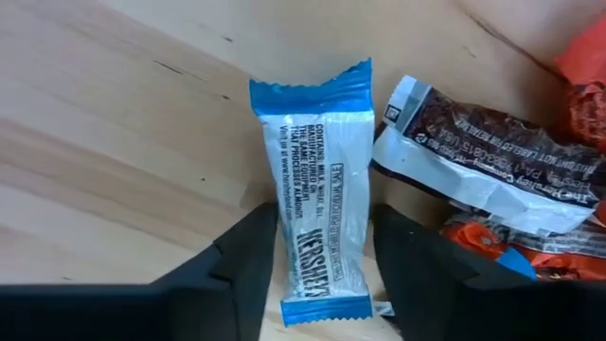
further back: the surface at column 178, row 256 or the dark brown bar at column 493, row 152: the surface at column 178, row 256
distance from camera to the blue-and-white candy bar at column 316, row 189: 8.9cm
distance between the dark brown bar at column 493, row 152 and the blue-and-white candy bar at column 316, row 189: 5.1cm
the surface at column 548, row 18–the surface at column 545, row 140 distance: 3.3cm
